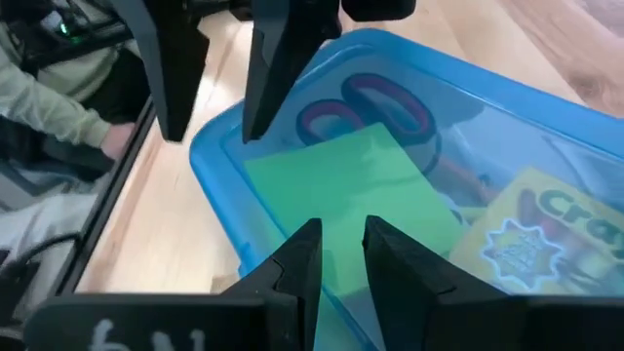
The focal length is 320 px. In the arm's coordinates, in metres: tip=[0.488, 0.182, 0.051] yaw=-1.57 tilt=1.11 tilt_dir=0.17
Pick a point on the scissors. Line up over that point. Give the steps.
Scissors: pixel (358, 111)
Spot straight below the gripper: (373, 289)
Gap right in the picture: about 0.008 m (measured in the arm's xy plane; from this camera angle, the point appears left of the landing spot)
Gap up in the picture: about 0.088 m
Picture right, in the arm's axes = (cos(yaw), sin(yaw)) = (cos(-1.57), sin(-1.57)) = (0.001, -1.000)
Picture up, in the arm's axes = (-sin(yaw), cos(yaw)) = (1.000, 0.001)
Move = gap right * picture right + gap up * picture up = 0.008 * (0.001, -1.000) + 0.088 * (1.000, 0.001) = (0.088, -0.008) m
Goal = tip + move = (0.488, 0.182) + (0.088, -0.008) = (0.576, 0.174) m
Distance to move = sqrt(0.088^2 + (-0.008)^2) = 0.088 m
Lined up already (within 0.02 m)? 0.088 >= 0.02, so no
